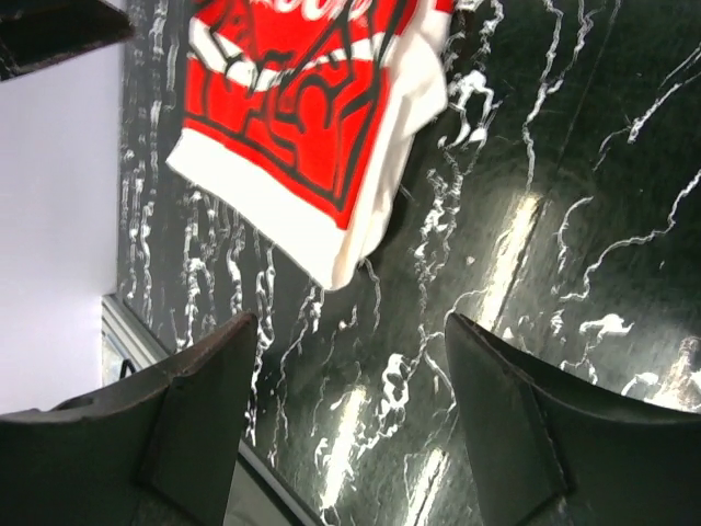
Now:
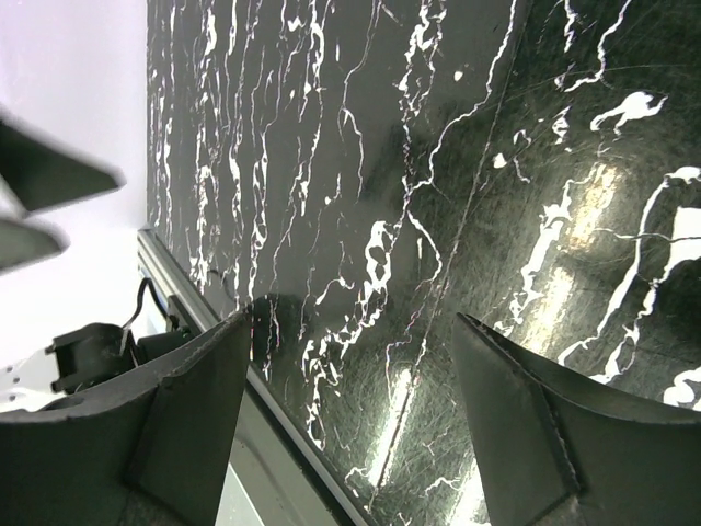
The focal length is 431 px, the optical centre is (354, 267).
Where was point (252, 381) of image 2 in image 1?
[254, 464]
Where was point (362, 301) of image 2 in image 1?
[379, 415]
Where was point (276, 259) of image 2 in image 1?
[284, 362]
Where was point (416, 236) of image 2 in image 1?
[433, 373]
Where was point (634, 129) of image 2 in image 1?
[612, 338]
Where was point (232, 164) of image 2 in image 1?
[231, 266]
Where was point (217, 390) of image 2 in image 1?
on the gripper
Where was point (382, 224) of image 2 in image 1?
[400, 356]
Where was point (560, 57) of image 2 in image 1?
[555, 273]
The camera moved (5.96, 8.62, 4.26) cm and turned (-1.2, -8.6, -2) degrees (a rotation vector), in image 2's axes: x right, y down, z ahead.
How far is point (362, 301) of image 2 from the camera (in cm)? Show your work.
In image 1: (379, 415)
Lens distortion: small
With the camera's turn undone = (379, 415) rotated by (1.2, 8.6, 2) degrees = (439, 410)
Shift in y = 410 − 301 = 109 px
Pixels from centre = 410 − 267 = 143 px
Depth = (focal length × move down − pixels from centre × move ahead) / shift = (431 × 8.62 − 143 × 4.26) / 109 = (3715.22 − 609.18) / 109 = 3106.04 / 109 = 28.5 cm
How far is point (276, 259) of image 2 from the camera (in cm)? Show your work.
In image 1: (284, 362)
Lens distortion: small
With the camera's turn undone = (284, 362) rotated by (1.2, 8.6, 2) degrees = (346, 350)
Shift in y = 350 − 259 = 91 px
Pixels from centre = 350 − 267 = 83 px
Depth = (focal length × move down − pixels from centre × move ahead) / shift = (431 × 8.62 − 83 × 4.26) / 91 = (3715.22 − 353.58) / 91 = 3361.64 / 91 = 36.9 cm
